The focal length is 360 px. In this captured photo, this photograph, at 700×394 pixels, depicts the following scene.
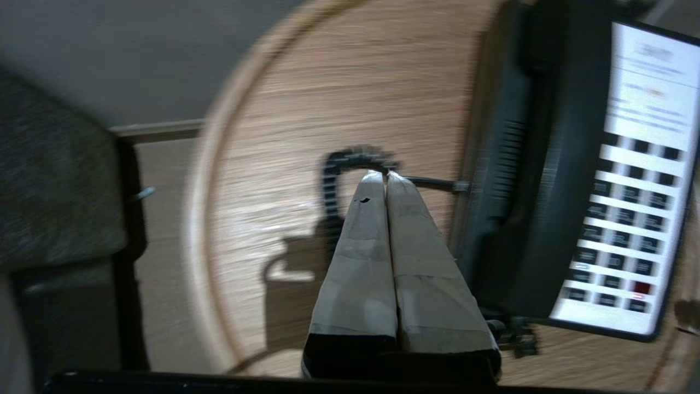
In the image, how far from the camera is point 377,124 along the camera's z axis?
0.870ft

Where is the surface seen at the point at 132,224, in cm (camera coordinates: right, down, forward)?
(-51.0, 4.9, 83.8)

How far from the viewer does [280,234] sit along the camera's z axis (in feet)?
0.842

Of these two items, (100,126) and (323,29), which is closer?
(323,29)

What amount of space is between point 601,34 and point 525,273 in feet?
0.459

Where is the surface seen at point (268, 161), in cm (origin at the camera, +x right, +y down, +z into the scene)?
(-5.8, -3.0, 25.7)

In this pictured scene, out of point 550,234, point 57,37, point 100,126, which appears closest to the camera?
point 550,234

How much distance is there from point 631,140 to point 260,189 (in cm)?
24.6

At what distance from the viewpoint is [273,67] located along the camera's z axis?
26.2cm

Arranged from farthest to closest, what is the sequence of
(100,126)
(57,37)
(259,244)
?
(100,126), (57,37), (259,244)

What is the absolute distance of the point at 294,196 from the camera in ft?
0.843

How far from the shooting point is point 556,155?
19.2 cm

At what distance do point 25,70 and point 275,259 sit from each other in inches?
19.51

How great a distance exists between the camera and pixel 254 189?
255 millimetres

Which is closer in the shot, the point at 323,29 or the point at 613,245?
the point at 613,245

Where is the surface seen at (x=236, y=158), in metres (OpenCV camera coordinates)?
(-0.080, -0.032, 0.254)

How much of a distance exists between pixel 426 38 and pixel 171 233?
0.774m

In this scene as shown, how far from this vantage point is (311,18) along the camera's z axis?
26.7cm

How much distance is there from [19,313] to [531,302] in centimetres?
59.2

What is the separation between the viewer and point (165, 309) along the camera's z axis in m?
0.819

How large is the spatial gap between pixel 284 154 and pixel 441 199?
0.392ft

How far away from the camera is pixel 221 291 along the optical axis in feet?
0.821

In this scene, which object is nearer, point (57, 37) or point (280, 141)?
point (280, 141)
